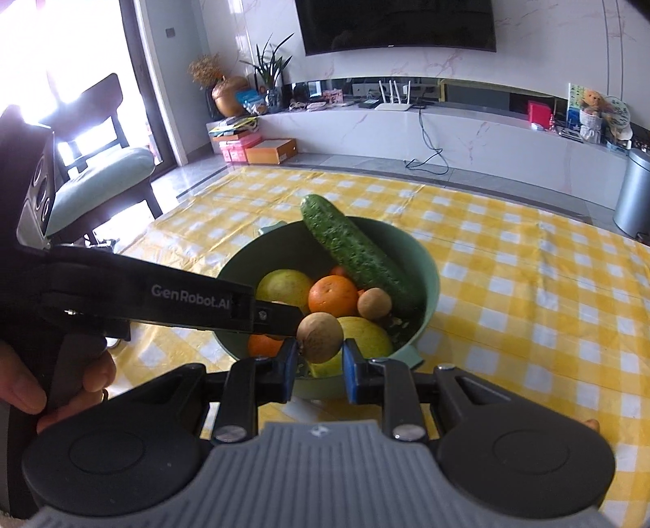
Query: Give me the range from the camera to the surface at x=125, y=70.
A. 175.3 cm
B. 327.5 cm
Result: A. 175.3 cm
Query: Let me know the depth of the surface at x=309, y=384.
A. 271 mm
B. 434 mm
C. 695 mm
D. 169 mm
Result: D. 169 mm
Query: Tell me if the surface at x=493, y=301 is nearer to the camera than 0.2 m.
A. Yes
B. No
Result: B. No
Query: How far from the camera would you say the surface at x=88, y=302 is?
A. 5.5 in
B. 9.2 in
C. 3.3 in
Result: C. 3.3 in
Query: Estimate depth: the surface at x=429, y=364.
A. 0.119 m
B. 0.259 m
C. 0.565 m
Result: B. 0.259 m
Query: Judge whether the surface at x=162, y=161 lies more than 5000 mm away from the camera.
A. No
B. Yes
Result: A. No
